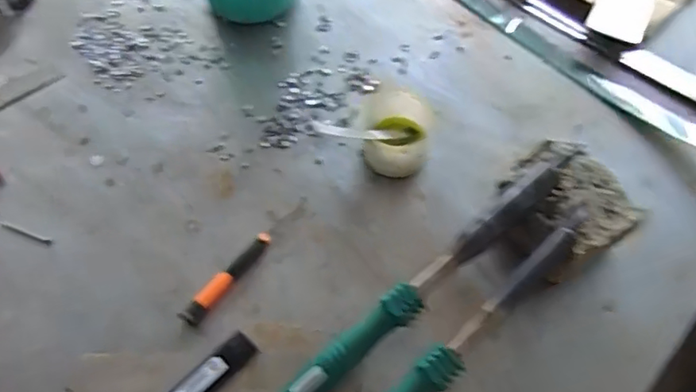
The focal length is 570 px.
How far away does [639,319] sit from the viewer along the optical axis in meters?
0.463

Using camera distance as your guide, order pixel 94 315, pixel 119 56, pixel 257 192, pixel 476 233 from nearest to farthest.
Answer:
1. pixel 476 233
2. pixel 94 315
3. pixel 257 192
4. pixel 119 56

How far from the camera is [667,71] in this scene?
1.951 ft

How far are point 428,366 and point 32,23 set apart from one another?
0.568m

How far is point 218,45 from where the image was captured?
2.059 feet

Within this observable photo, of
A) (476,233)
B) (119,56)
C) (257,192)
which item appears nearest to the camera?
(476,233)

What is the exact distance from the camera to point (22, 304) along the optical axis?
1.599ft

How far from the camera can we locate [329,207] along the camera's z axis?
524 mm

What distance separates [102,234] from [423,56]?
1.203 ft

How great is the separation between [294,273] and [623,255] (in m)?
0.284

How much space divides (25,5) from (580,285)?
0.655 meters

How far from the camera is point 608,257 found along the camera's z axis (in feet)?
1.609

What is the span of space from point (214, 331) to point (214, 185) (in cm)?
14.0

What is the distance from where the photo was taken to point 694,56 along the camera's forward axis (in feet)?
2.018

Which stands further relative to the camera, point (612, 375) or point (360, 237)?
point (360, 237)

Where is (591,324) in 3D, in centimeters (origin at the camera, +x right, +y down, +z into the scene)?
(19.7, 10.4, 46.2)

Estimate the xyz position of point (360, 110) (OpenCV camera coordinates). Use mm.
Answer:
(12, -86, 574)

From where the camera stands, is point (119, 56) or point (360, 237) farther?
point (119, 56)

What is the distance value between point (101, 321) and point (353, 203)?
234 mm

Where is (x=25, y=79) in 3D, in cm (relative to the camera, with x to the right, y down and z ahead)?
(-33.5, -12.1, 60.0)

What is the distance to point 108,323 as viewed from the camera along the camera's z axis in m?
0.476

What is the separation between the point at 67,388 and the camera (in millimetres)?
449

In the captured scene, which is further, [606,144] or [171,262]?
[606,144]
